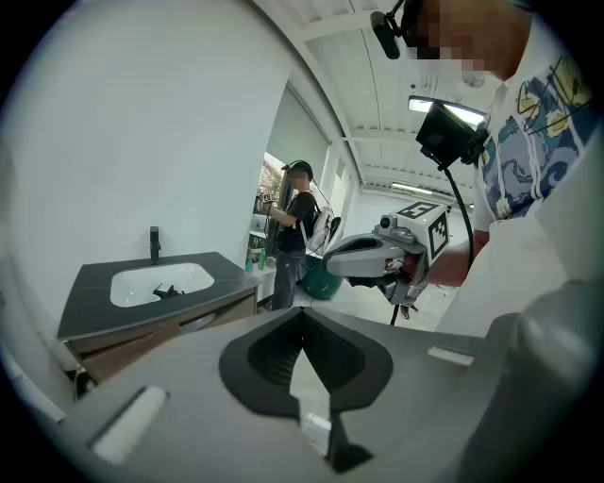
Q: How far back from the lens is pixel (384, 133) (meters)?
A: It's 1.74 m away.
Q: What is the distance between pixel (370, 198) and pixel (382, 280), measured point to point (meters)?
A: approx 4.11 m
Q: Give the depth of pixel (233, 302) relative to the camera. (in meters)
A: 0.55 m or so.
